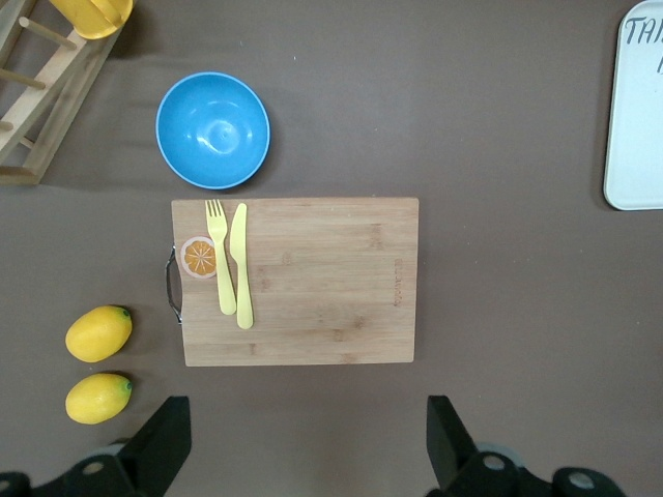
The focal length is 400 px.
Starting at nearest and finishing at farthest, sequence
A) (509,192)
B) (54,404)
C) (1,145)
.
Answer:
1. (1,145)
2. (509,192)
3. (54,404)

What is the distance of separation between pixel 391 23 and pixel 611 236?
0.426 meters

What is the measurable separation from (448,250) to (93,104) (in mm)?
510

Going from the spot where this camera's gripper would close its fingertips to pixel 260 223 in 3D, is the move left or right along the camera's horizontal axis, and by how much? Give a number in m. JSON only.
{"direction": "left", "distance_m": 0.089}

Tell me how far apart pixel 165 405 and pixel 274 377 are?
47.2cm

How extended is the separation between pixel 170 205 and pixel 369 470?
1.641 ft

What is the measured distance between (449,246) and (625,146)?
27.4cm

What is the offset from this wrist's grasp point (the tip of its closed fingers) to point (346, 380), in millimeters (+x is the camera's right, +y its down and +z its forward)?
(28, 128, 434)

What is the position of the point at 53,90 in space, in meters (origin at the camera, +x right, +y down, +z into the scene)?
(-0.320, -0.185, 0.452)

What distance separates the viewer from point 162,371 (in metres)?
0.587

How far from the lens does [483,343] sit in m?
0.594

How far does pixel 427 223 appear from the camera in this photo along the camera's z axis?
557 mm

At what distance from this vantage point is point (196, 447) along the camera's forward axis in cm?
61.2

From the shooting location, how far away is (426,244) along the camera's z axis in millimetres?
563

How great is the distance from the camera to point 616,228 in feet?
1.861

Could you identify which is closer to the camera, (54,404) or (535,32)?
(535,32)

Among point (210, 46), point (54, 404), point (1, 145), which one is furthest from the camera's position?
point (54, 404)

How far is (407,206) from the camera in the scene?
1.765 ft

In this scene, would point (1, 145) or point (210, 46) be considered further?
point (210, 46)

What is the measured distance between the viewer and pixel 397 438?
61.9cm

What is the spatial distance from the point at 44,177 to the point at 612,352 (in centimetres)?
85.1

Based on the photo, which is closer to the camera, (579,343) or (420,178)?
(420,178)

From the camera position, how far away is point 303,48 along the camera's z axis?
1.674 feet

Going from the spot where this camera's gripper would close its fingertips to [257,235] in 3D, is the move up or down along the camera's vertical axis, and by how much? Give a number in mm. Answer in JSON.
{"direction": "up", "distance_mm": 86}

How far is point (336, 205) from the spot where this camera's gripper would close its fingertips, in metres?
0.392

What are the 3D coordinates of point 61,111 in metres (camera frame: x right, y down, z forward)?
(-0.343, -0.178, 0.500)

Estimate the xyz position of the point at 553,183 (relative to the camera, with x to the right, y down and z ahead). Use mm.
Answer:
(303, -96, 552)
